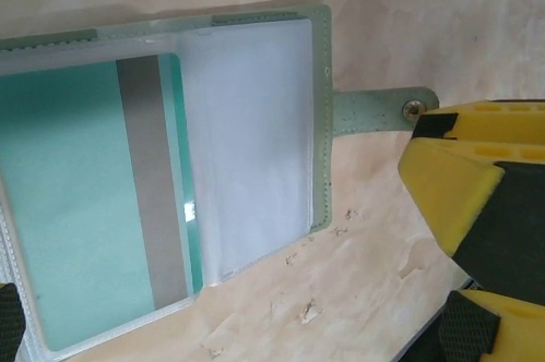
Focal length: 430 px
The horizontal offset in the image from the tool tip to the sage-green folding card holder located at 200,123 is 0.011 meters to the left.
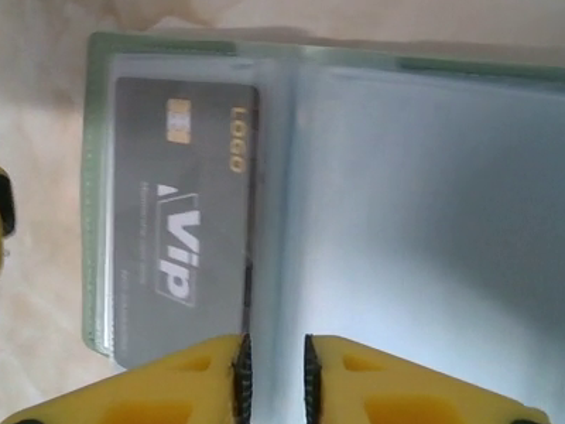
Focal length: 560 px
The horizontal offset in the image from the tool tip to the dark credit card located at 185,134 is 0.023 meters to the left.
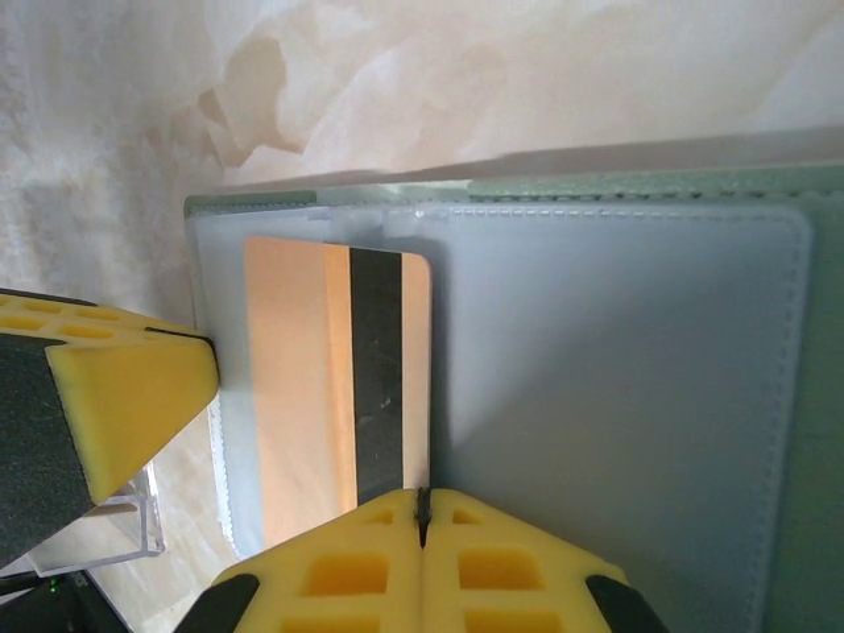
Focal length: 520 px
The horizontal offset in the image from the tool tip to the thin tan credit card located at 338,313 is 0.016 meters to the left.
